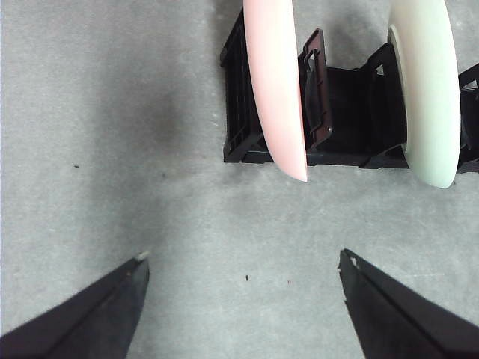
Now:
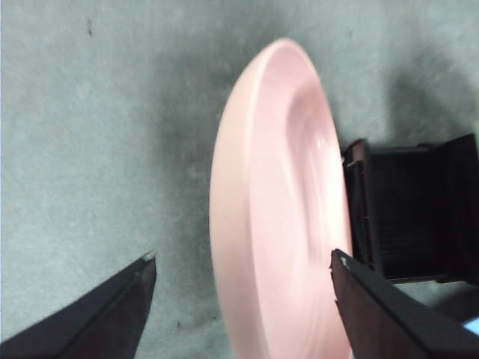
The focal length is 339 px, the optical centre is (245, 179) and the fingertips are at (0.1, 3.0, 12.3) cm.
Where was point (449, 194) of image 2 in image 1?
[370, 99]
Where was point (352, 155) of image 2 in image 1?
[309, 50]
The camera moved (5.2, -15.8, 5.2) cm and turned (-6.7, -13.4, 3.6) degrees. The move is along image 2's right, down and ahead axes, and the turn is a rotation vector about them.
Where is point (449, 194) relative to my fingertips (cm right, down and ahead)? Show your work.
Same point in image 1: (370, 99)
Lens distortion: small
Without the rotation = (370, 99) rotated by (6.7, 13.4, -3.6) degrees = (470, 30)
Parallax in y = 30 - 194 = -164 px
Pixels from centre = 30 - 179 = -149 px
Depth = (focal length * move down - pixels from centre * move ahead) / parallax = (339 * (-15.8) - (-149) * 5.2) / (-164) = (-5356.2 - (-774.8)) / (-164) = -4581.4 / (-164) = 27.9 cm
Right of the camera = (x - centre x) * depth / focal length = (449 - 245) * 27.9 / 339 = 16.8 cm
Down from the camera = (y - centre y) * depth / focal length = (194 - 179) * 27.9 / 339 = 1.2 cm
From the fingertips = (right, down, depth) - fingertips = (16.8, 1.2, 27.9) - (0.1, 3.0, 12.3) = (16.7, -1.8, 15.6) cm
Is that point where the fingertips would close? no
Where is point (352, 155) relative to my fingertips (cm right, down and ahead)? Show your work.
Same point in image 1: (309, 50)
Lens distortion: small
Without the rotation = (309, 50) rotated by (6.7, 13.4, -3.6) degrees = (392, -17)
Parallax in y = -17 - 155 = -172 px
Pixels from centre = -17 - 179 = -196 px
Depth = (focal length * move down - pixels from centre * move ahead) / parallax = (339 * (-15.8) - (-196) * 5.2) / (-172) = (-5356.2 - (-1019.2)) / (-172) = -4337 / (-172) = 25.2 cm
Right of the camera = (x - centre x) * depth / focal length = (352 - 245) * 25.2 / 339 = 8.0 cm
Down from the camera = (y - centre y) * depth / focal length = (155 - 179) * 25.2 / 339 = -1.8 cm
From the fingertips = (right, down, depth) - fingertips = (8.0, -1.8, 25.2) - (0.1, 3.0, 12.3) = (7.9, -4.8, 12.9) cm
Is that point where the fingertips would close? no
